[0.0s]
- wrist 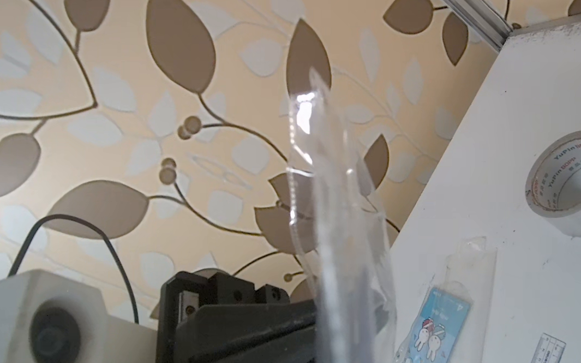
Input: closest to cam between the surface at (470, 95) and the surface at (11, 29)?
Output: the surface at (11, 29)
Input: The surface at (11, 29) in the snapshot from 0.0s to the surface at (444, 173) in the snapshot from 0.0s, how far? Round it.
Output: 70 centimetres
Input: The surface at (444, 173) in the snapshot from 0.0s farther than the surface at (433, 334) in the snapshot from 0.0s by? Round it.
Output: 15 centimetres
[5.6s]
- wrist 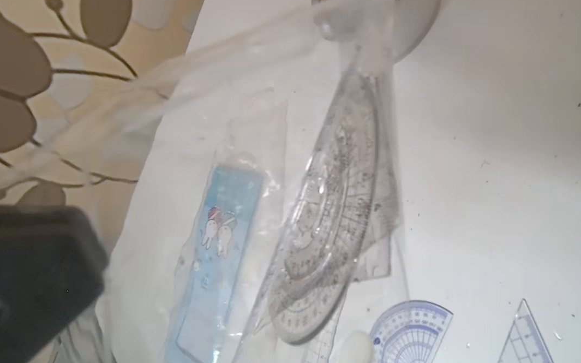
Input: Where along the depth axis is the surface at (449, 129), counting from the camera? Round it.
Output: 26 centimetres
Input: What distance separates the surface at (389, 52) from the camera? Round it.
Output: 30 centimetres
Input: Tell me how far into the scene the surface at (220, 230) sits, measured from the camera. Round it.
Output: 41 centimetres
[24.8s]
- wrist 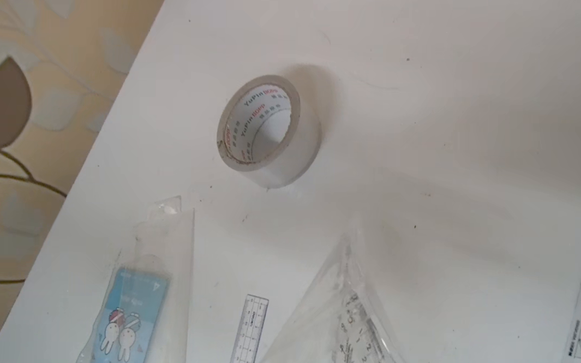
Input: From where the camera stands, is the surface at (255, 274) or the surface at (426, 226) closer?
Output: the surface at (426, 226)
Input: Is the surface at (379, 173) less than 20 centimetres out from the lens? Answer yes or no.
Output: no
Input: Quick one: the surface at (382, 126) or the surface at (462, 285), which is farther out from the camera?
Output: the surface at (382, 126)
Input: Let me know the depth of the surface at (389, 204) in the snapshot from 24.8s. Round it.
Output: 32 centimetres
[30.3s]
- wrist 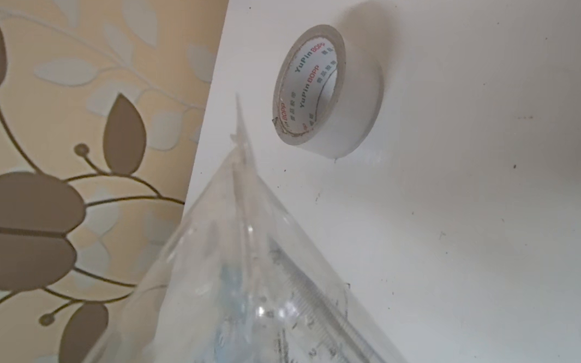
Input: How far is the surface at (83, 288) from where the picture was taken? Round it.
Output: 60 centimetres
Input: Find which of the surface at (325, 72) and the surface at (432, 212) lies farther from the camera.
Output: the surface at (325, 72)
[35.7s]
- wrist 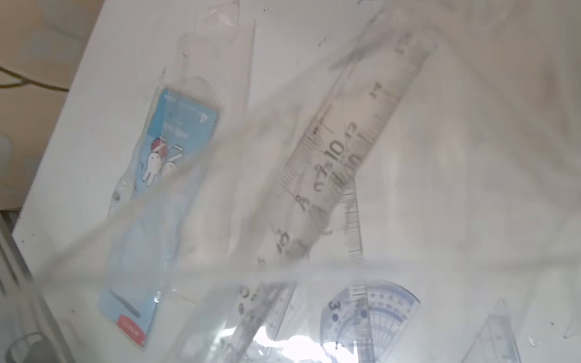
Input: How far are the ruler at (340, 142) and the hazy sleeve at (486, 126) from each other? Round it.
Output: 10 centimetres
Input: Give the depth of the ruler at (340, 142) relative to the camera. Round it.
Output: 26 centimetres
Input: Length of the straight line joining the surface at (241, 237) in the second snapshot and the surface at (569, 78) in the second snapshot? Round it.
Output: 30 centimetres
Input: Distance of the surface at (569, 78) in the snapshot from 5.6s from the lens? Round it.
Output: 21 centimetres
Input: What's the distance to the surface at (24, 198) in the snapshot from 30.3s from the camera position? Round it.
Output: 55 centimetres
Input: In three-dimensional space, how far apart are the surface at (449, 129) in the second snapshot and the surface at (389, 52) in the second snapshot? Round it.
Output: 9 centimetres
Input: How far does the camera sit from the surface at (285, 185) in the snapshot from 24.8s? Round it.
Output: 38 centimetres
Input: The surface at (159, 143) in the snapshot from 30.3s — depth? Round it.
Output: 64 centimetres
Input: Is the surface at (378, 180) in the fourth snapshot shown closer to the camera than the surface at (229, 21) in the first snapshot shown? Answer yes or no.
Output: yes
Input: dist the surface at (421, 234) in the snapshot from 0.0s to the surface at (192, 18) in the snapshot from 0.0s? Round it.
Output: 50 centimetres
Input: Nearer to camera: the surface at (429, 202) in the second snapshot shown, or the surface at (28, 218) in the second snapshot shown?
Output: the surface at (28, 218) in the second snapshot shown
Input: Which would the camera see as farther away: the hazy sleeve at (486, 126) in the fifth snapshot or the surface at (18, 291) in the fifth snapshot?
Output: the surface at (18, 291) in the fifth snapshot
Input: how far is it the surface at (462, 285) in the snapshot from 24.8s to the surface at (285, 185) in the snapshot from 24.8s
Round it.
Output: 19 centimetres
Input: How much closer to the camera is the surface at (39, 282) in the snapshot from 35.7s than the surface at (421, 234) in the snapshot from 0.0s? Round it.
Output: 13 centimetres
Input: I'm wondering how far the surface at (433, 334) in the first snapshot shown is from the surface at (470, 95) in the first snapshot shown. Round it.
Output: 48 centimetres
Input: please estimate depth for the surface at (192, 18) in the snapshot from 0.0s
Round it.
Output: 63 centimetres
